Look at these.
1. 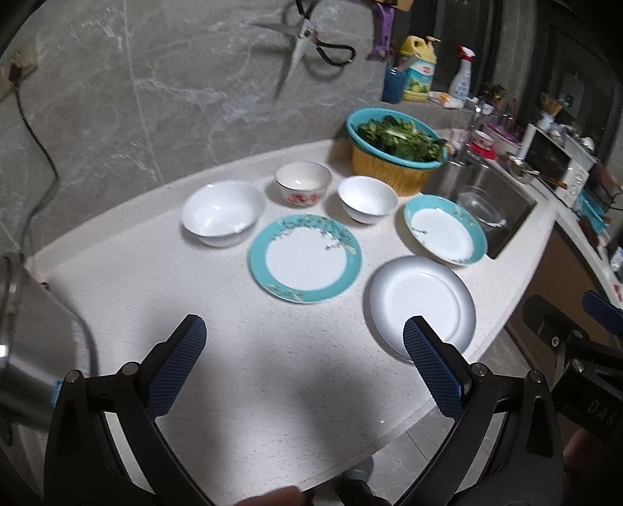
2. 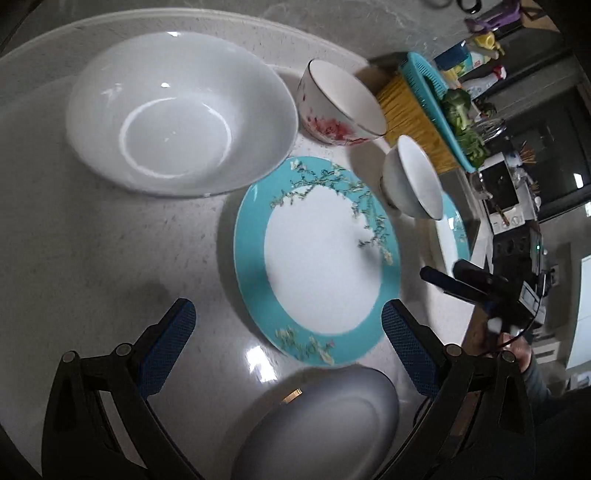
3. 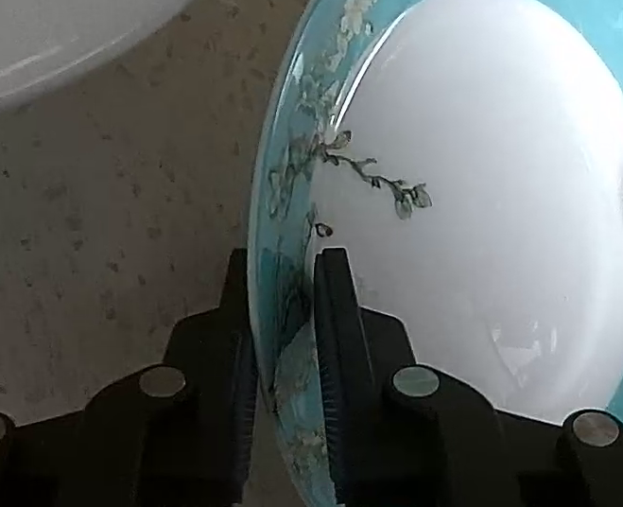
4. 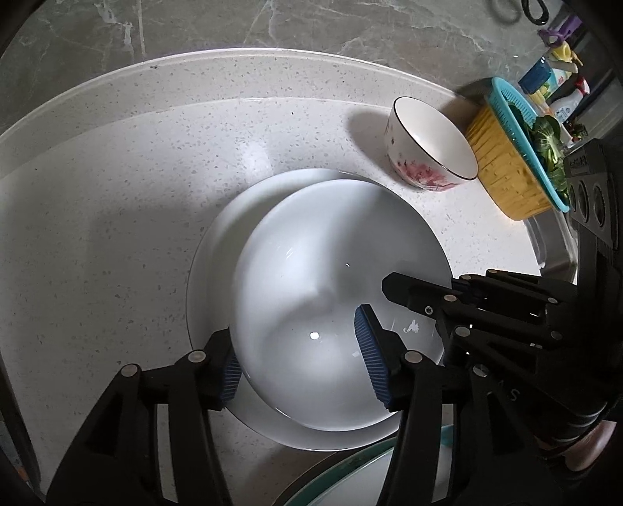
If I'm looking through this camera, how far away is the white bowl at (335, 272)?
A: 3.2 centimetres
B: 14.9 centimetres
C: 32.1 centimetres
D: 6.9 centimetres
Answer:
B
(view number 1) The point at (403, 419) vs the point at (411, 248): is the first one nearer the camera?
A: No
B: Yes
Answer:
B
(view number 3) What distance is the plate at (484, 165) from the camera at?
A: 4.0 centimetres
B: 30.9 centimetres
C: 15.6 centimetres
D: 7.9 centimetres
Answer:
C
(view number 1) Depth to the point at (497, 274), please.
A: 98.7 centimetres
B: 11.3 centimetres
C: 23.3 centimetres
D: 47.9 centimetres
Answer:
D
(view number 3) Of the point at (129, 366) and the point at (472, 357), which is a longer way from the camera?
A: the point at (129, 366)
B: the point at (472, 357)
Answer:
B
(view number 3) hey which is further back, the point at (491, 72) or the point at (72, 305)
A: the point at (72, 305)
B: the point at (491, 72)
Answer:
B
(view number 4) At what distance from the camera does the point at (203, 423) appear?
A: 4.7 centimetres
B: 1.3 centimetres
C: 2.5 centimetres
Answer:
A
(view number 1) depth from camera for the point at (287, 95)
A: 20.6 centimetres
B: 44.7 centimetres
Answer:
B
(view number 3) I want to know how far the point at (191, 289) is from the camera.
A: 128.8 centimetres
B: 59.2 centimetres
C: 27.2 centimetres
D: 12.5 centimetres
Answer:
D
